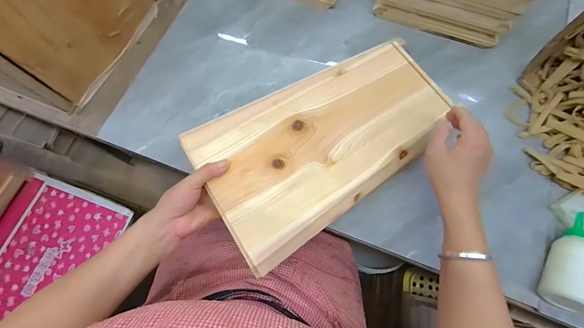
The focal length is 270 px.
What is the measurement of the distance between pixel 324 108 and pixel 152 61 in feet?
1.229

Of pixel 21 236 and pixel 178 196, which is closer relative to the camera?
pixel 178 196

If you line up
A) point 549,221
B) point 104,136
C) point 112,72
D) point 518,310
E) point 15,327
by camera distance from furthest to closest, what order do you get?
point 518,310 > point 112,72 > point 104,136 > point 549,221 > point 15,327

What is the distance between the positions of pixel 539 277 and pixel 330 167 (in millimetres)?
358

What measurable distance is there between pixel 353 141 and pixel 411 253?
0.668 ft

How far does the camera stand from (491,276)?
313 mm

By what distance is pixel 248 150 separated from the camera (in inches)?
16.61

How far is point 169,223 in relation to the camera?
373 mm

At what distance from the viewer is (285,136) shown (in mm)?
437

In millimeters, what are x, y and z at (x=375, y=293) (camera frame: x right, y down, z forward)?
(305, 474, 998)

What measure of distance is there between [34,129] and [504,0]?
1294mm

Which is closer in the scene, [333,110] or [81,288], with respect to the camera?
[81,288]

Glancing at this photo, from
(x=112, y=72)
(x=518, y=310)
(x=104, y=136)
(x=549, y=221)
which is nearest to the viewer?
(x=549, y=221)

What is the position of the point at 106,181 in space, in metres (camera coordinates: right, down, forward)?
(-0.789, 0.072, 1.158)

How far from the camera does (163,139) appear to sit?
515 millimetres

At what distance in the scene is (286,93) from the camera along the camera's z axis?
0.468 meters

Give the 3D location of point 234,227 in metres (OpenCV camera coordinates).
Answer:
(-0.081, 0.090, 0.388)

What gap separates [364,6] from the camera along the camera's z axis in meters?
0.610

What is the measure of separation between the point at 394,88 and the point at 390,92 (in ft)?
0.039

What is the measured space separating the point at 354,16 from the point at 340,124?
0.304 metres

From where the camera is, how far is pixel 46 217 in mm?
725

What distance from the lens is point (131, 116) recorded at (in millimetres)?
528

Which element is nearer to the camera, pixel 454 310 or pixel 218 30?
pixel 454 310
